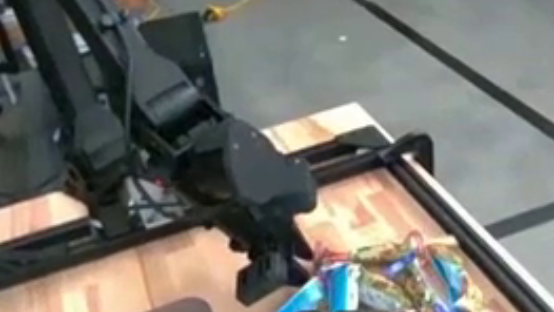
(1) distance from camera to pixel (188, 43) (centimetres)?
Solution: 232.1 centimetres
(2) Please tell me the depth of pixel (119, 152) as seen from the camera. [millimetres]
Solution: 796 millimetres
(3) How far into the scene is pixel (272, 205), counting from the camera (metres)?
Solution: 0.673 metres
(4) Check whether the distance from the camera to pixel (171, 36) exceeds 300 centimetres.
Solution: no
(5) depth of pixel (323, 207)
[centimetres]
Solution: 88.1 centimetres
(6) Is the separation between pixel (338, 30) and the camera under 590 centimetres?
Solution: yes
